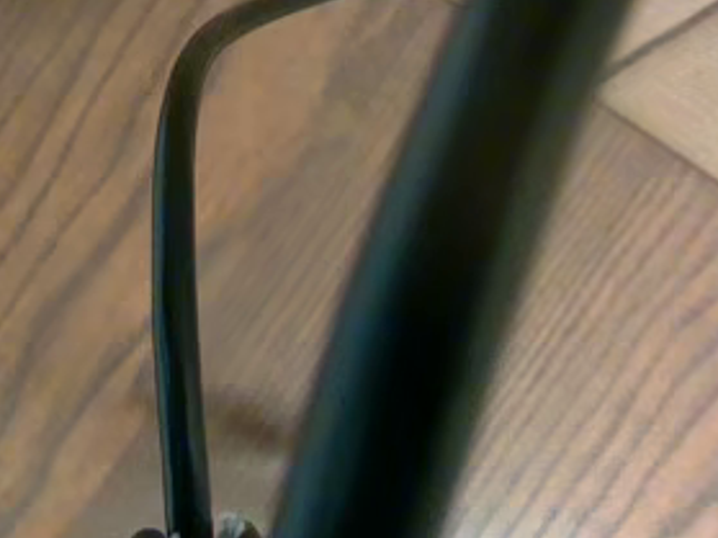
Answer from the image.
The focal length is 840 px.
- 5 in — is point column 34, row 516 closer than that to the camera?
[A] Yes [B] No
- B
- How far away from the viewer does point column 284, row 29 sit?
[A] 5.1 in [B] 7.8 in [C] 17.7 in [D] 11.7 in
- D
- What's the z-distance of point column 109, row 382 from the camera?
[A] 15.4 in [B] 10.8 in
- B
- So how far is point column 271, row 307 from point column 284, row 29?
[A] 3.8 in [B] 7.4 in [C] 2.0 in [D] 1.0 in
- A
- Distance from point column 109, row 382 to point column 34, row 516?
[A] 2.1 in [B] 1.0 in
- A
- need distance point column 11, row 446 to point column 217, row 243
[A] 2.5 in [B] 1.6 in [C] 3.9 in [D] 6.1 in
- C
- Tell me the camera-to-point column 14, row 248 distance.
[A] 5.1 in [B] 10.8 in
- B
